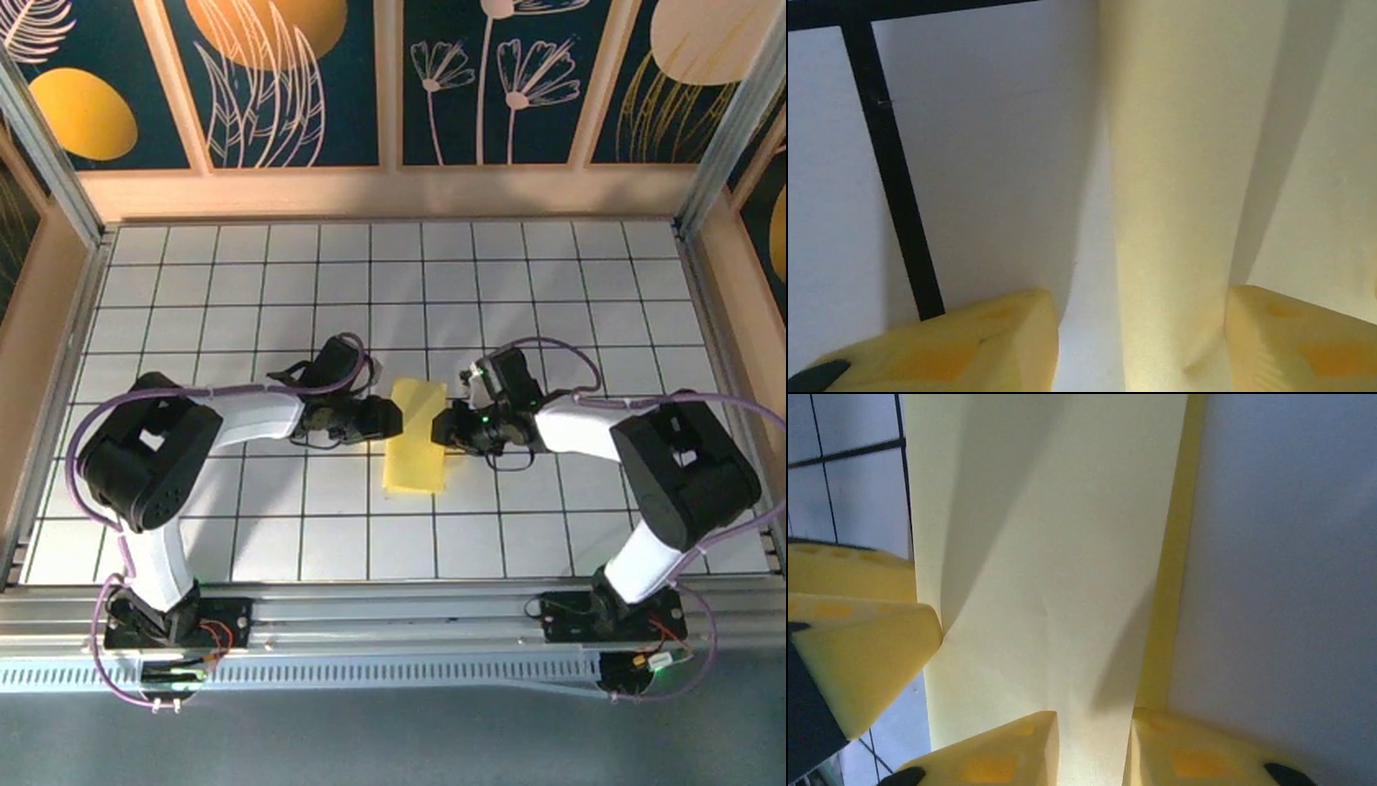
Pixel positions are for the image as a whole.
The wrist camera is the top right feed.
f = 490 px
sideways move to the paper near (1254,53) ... right by 0.026 m
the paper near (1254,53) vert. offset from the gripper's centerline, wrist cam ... up by 0.039 m
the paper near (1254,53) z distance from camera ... 0.108 m
